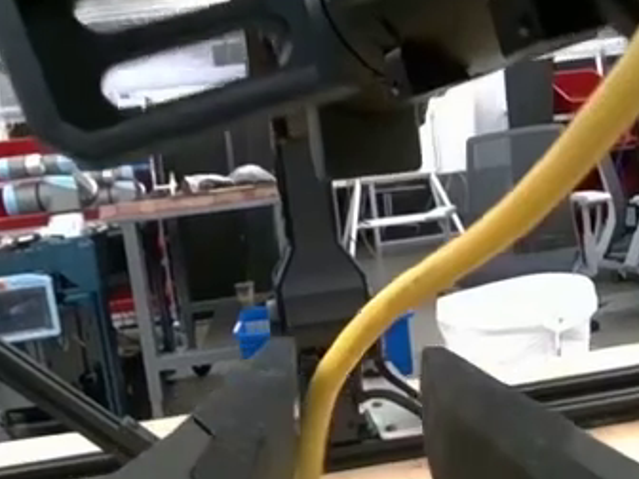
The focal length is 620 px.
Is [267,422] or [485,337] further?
[485,337]

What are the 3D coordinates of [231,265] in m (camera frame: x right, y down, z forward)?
(-0.425, 0.125, 2.933)

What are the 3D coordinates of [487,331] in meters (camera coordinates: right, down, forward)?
(0.420, 0.232, 1.540)

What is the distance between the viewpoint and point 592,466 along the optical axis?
0.212 feet

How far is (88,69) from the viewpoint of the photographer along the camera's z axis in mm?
66

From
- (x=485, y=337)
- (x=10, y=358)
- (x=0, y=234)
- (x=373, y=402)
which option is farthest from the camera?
(x=0, y=234)

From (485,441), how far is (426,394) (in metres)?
0.020

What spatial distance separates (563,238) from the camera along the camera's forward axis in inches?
109.86

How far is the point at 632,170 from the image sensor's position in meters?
3.613

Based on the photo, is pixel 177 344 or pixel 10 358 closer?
pixel 10 358

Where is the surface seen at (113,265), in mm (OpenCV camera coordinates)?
(-804, 101, 2367)

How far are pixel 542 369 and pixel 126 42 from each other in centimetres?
62.8

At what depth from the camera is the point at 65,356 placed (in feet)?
7.288

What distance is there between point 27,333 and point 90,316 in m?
0.216

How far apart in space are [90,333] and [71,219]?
0.418m

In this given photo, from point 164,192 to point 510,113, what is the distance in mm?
2191

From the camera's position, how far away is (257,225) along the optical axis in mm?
2868

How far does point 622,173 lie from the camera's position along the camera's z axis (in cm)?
358.2

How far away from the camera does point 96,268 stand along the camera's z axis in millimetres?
2141

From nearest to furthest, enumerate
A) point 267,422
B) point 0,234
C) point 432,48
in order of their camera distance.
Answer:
point 267,422
point 432,48
point 0,234

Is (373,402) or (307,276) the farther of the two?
(373,402)

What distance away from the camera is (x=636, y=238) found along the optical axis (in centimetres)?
312.4

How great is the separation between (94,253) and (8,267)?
0.942 feet
